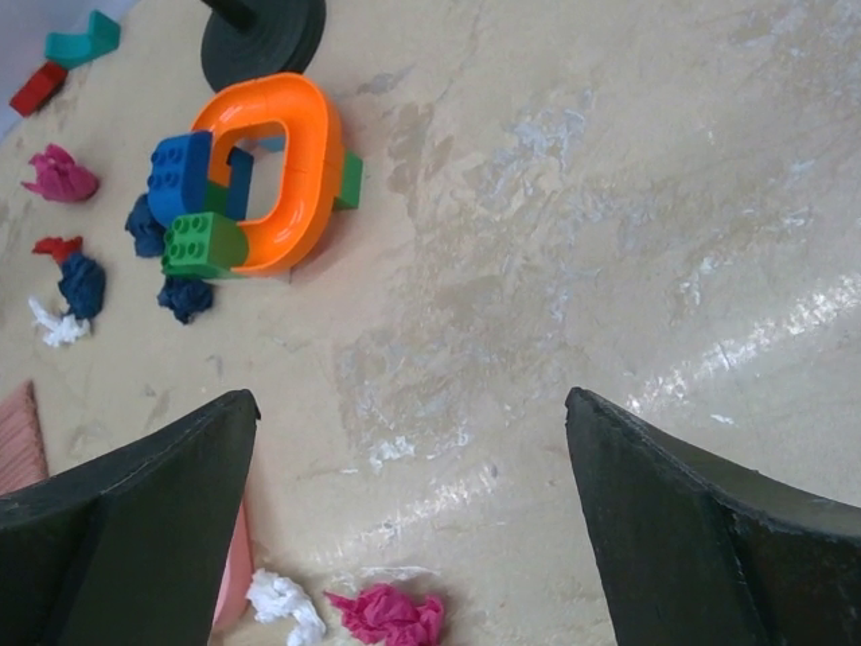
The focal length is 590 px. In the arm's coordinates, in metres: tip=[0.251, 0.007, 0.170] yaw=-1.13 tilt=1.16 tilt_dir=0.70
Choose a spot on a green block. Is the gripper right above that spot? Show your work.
Green block: at (205, 241)
Going straight down, the gripper lands at: (571, 463)
Gap right in the picture ≈ -0.189 m
Gap up in the picture ≈ 0.130 m
Picture right, in the arm's axes = (cos(yaw), sin(yaw)) = (cos(-1.13), sin(-1.13)) = (0.427, -0.904)
Picture up, in the arm's axes = (-sin(yaw), cos(yaw)) = (0.904, 0.427)
Move = gap right × picture right + gap up × picture up = -0.189 × (0.427, -0.904) + 0.130 × (0.904, 0.427) = (0.037, 0.226) m
Goal = tip + move = (0.251, 0.007) + (0.037, 0.226) = (0.288, 0.233) m
Length of the move = √(0.037² + 0.226²) = 0.229 m
Lined up (within 0.02 m)? 0.229 ≥ 0.02, so no
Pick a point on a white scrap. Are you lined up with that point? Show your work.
White scrap: at (276, 595)
Going straight down, the gripper lands at: (571, 463)
Gap right in the picture ≈ -0.175 m
Gap up in the picture ≈ -0.071 m
Picture right, in the arm's axes = (cos(yaw), sin(yaw)) = (cos(-1.13), sin(-1.13)) = (0.427, -0.904)
Picture up, in the arm's axes = (-sin(yaw), cos(yaw)) = (0.904, 0.427)
Move = gap right × picture right + gap up × picture up = -0.175 × (0.427, -0.904) + (-0.071) × (0.904, 0.427) = (-0.139, 0.128) m
Goal = tip + move = (0.251, 0.007) + (-0.139, 0.128) = (0.112, 0.135) m
Length of the move = √((-0.139)² + 0.128²) = 0.189 m
Lined up (within 0.02 m)? 0.189 ≥ 0.02, so no
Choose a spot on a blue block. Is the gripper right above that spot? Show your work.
Blue block: at (180, 158)
Going straight down, the gripper lands at: (571, 463)
Gap right in the picture ≈ -0.213 m
Gap up in the picture ≈ 0.191 m
Picture right, in the arm's axes = (cos(yaw), sin(yaw)) = (cos(-1.13), sin(-1.13)) = (0.427, -0.904)
Picture up, in the arm's axes = (-sin(yaw), cos(yaw)) = (0.904, 0.427)
Move = gap right × picture right + gap up × picture up = -0.213 × (0.427, -0.904) + 0.191 × (0.904, 0.427) = (0.082, 0.274) m
Goal = tip + move = (0.251, 0.007) + (0.082, 0.274) = (0.333, 0.281) m
Length of the move = √(0.082² + 0.274²) = 0.286 m
Lined up (within 0.02 m)? 0.286 ≥ 0.02, so no
